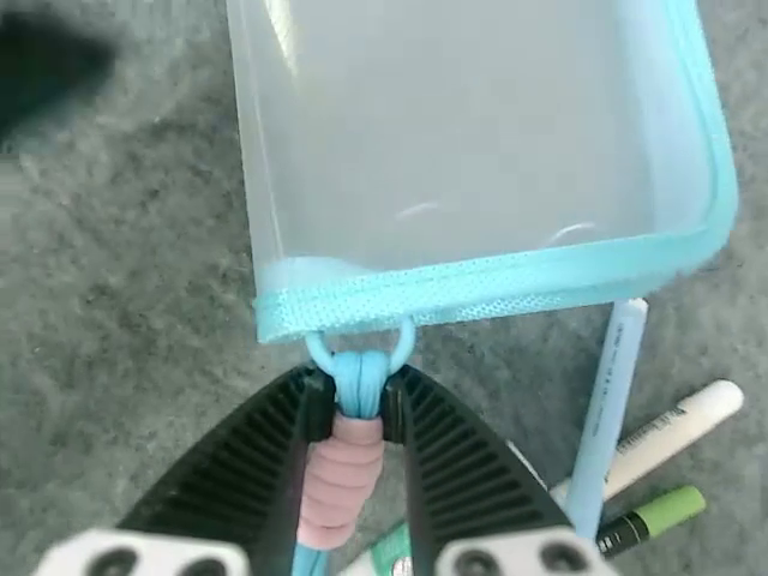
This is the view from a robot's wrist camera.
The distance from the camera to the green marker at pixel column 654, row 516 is 19 centimeters.
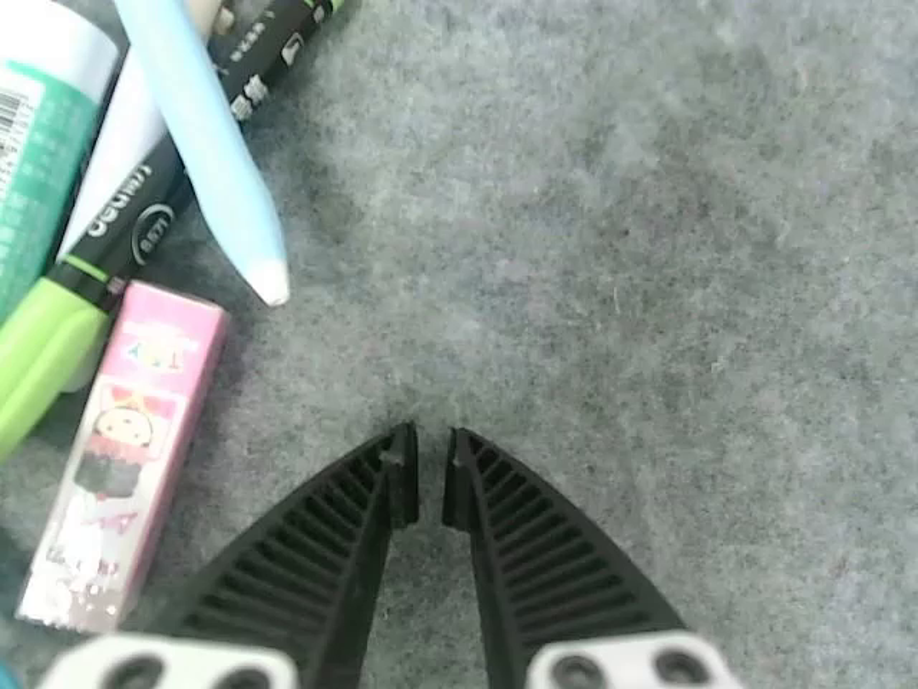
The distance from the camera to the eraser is 12 centimeters.
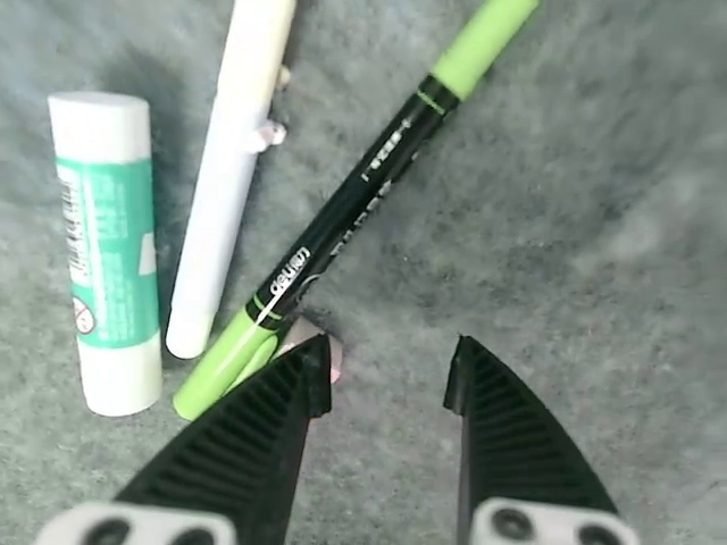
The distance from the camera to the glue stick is 12 centimeters.
